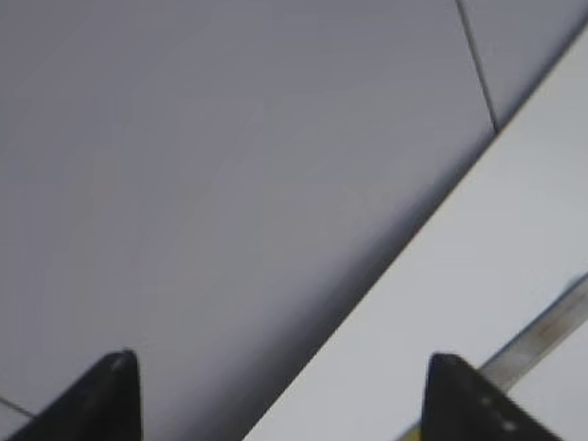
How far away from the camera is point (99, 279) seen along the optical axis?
391 mm

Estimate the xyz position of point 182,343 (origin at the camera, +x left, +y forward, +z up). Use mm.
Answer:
(79, 461, -87)

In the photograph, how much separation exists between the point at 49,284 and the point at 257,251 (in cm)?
15.1

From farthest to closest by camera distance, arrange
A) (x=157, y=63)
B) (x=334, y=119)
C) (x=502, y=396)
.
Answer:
(x=334, y=119), (x=157, y=63), (x=502, y=396)

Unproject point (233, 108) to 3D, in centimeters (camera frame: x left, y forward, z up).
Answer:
(3.8, 40.5, 7.0)

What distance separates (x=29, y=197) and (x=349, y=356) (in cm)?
26.0

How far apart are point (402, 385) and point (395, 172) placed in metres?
0.17

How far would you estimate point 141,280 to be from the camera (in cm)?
41.3

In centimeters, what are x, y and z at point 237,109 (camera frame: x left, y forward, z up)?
(3.5, 40.8, 6.9)

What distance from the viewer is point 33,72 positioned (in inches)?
12.48

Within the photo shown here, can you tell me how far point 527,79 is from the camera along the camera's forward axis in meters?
0.59

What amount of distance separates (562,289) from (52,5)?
36.6 centimetres

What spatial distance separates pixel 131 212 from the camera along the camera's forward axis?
15.24 inches

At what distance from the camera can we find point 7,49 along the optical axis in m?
0.30

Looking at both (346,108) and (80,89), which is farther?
(346,108)

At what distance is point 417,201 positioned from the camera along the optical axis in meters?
0.56

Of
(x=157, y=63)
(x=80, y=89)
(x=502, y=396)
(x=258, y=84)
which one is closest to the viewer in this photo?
(x=502, y=396)

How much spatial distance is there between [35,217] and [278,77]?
173 mm

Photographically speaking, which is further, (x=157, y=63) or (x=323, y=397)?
(x=323, y=397)

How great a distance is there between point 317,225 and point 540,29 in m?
0.27

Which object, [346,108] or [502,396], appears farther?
[346,108]

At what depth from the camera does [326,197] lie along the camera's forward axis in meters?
0.49

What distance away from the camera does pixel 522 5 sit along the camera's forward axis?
1.789ft
